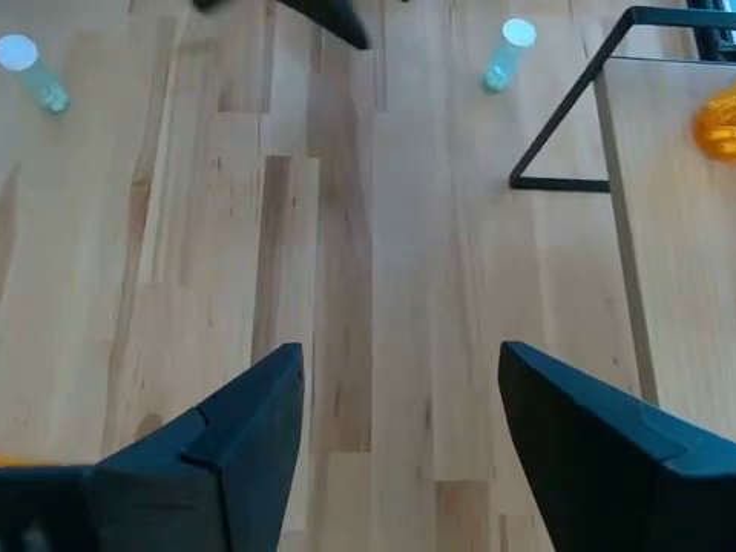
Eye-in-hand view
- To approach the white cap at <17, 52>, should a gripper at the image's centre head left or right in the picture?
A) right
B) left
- B) left
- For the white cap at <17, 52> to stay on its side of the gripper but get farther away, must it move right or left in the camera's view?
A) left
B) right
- A) left
